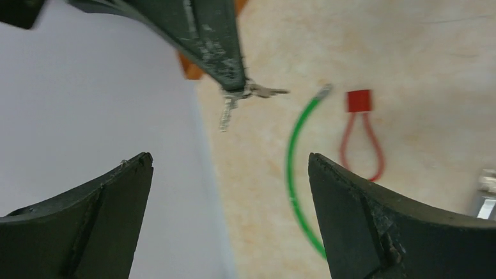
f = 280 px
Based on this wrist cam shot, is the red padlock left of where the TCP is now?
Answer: No
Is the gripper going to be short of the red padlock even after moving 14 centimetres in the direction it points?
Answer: Yes
